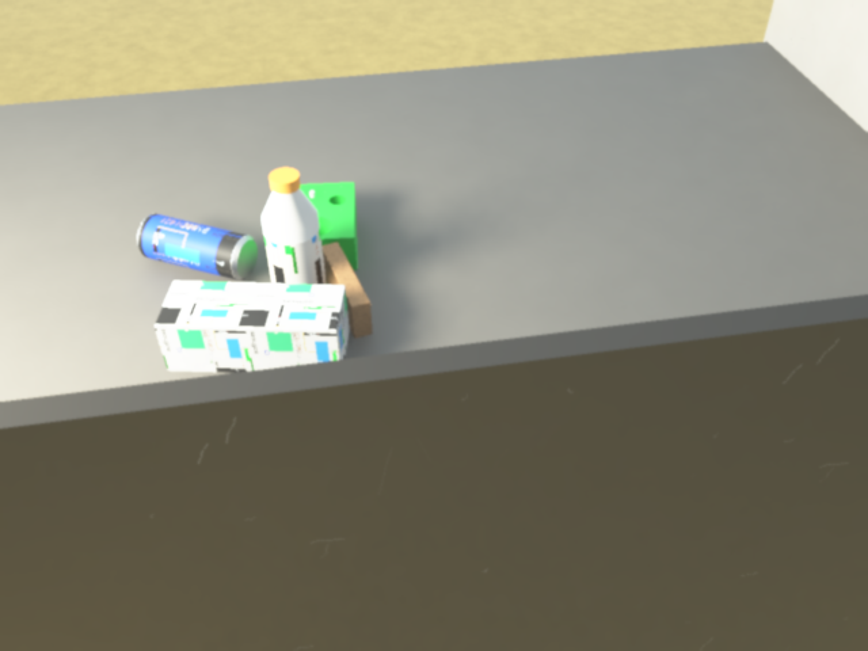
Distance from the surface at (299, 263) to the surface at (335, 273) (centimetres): 4.5
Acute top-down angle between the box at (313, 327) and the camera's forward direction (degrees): 87
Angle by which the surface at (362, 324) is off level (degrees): 90
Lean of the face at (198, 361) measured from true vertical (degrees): 0
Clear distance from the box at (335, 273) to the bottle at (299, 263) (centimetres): 0.5
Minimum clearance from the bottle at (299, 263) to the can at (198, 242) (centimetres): 4.3
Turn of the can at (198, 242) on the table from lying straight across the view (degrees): 21
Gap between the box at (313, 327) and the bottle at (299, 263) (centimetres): 2.4
